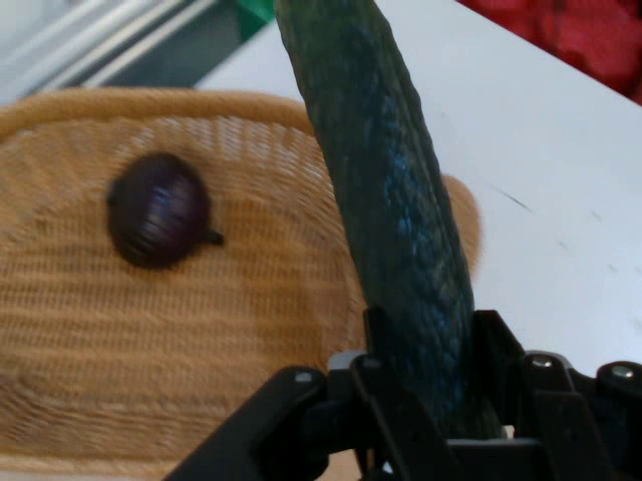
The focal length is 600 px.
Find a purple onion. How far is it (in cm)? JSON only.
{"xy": [158, 208], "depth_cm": 39.9}
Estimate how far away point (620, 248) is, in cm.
47.7
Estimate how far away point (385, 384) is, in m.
0.122
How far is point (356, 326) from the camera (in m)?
0.427
